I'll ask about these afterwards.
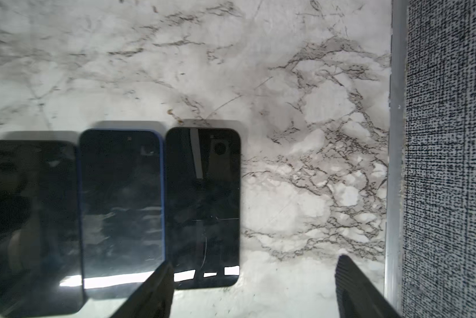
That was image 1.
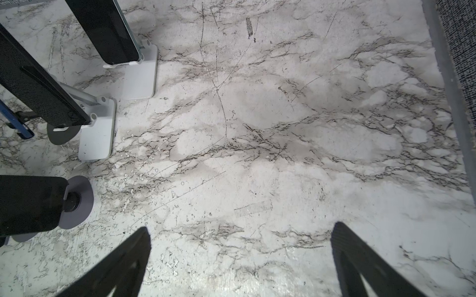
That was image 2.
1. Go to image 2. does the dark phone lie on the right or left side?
Left.
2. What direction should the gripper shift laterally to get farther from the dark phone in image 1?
Right.
